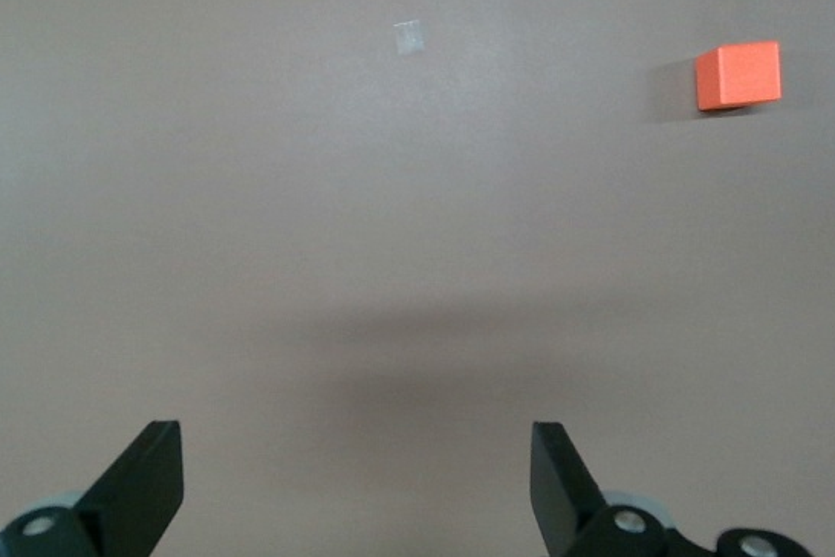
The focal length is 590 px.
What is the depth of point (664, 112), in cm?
54.9
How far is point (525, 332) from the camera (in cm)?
57.3
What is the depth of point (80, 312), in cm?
60.7
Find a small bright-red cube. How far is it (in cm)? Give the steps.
Pixel: (736, 74)
Opposite edges: (735, 45), (741, 106)
Span in the image = √((741 − 735)² + (106 − 45)²) = 61 px
Physical span ≈ 5.2 cm
Distance = focal length × physical span / span in the image = 590 × 5.2 / 61 = 50.3 cm
